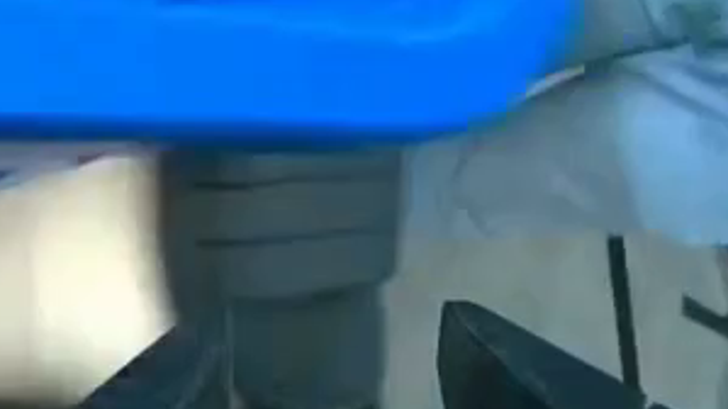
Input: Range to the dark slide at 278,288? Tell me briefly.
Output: Looks like 31.9 cm.
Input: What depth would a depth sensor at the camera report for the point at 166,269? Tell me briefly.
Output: 31.6 cm or so.
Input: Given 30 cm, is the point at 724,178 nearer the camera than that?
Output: no
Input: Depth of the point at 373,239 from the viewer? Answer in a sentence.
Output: I'd say 34.5 cm.
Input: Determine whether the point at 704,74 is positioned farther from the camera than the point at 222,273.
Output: yes
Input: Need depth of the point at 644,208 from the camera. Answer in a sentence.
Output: I'd estimate 77.1 cm.
